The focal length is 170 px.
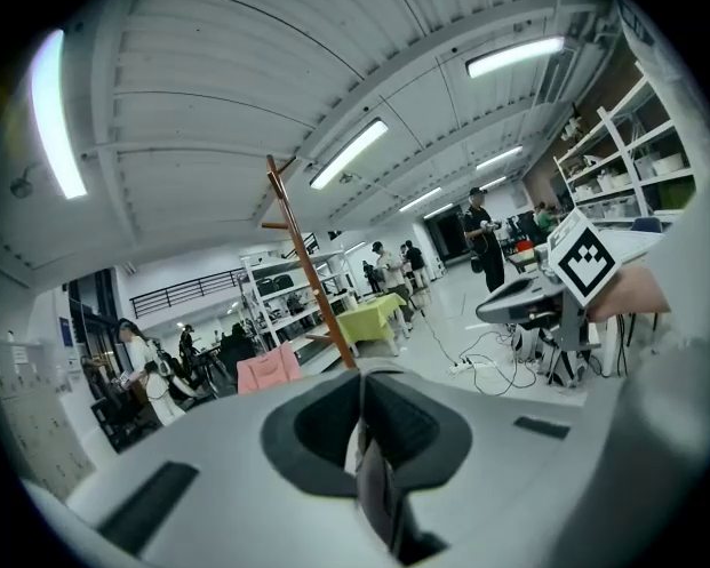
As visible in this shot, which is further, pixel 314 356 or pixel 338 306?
pixel 338 306

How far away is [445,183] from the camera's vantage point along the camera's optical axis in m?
3.838

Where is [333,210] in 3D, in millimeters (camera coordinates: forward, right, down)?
(3741, -499, -1673)

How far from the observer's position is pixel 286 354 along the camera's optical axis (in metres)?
1.638

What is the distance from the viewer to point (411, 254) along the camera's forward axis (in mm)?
4136

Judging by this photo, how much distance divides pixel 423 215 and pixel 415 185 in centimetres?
110.5

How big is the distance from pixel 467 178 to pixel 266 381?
244.78 inches

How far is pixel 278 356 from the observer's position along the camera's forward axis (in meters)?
1.644

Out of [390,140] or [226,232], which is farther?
[226,232]

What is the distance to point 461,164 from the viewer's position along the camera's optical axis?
3.259 meters

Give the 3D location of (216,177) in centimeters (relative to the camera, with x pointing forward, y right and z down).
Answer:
(145.6, -156.0, -120.1)

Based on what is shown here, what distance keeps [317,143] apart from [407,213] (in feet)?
12.264

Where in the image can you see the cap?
[377, 487]

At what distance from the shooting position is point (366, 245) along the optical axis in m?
4.747

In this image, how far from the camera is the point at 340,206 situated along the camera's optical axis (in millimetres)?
3647

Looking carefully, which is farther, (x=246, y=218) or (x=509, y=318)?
(x=246, y=218)

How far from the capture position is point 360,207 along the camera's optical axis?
406.6 centimetres

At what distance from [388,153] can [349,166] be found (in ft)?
2.192

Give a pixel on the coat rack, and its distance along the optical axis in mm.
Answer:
(304, 262), 508 mm
